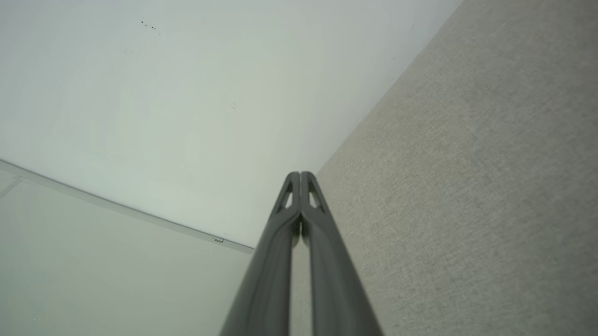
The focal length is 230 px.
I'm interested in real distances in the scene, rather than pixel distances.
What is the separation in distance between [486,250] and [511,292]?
1.12 inches

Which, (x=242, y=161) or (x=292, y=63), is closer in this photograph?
(x=292, y=63)

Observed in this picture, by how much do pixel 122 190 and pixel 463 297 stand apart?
1097 mm

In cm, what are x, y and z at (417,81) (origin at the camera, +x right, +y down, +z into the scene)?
(16.6, -11.8, 31.4)

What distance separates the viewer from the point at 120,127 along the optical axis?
0.711 m

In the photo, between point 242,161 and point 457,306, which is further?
point 242,161

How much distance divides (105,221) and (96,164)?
219 millimetres

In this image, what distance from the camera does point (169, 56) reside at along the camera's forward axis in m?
0.567

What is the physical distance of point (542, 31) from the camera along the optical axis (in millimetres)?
178

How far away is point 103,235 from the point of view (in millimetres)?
804

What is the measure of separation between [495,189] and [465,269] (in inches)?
2.49

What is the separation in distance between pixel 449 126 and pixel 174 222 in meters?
1.074

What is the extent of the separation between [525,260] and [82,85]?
95.4cm

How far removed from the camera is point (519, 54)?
190 millimetres

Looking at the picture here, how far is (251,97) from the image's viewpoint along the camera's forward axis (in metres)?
0.613

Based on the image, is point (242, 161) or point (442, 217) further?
point (242, 161)

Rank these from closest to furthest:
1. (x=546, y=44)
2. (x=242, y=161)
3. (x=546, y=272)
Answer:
(x=546, y=272) → (x=546, y=44) → (x=242, y=161)

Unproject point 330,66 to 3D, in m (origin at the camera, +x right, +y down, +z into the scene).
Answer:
(0.077, -0.238, 0.547)

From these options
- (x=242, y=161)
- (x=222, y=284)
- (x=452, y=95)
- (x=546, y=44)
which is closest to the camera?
(x=546, y=44)

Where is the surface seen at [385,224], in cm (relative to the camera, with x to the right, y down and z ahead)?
(9.6, 6.4, 24.9)

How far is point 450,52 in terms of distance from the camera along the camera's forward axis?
27.7cm

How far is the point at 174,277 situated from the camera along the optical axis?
897mm

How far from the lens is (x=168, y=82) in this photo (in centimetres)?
60.7
